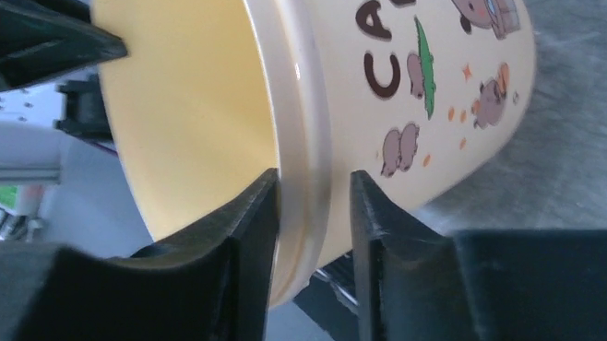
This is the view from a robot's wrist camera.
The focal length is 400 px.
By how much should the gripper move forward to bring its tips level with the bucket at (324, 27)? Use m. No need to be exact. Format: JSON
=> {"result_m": 0.03}
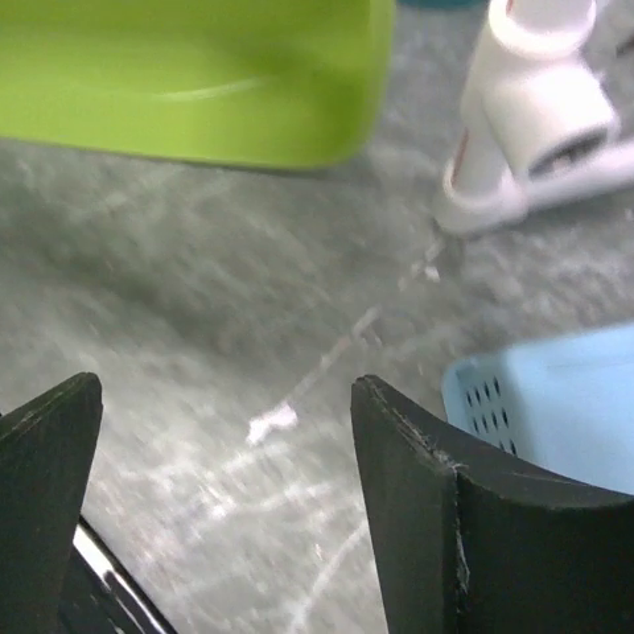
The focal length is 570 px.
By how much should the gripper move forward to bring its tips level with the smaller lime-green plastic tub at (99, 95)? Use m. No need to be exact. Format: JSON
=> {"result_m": 0.29}
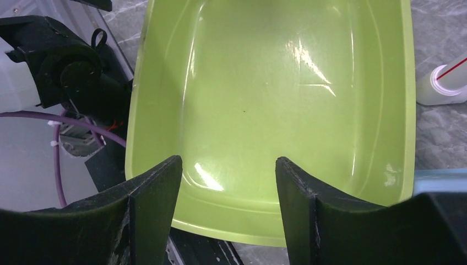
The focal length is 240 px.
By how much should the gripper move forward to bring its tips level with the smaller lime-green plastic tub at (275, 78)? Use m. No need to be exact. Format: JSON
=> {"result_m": 0.18}
